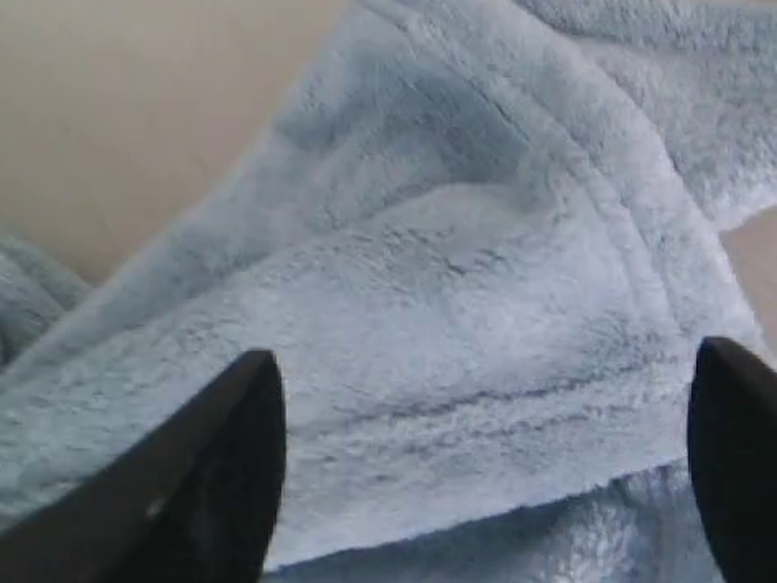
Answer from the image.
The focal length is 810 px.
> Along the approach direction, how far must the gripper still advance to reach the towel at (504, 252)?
~0.060 metres
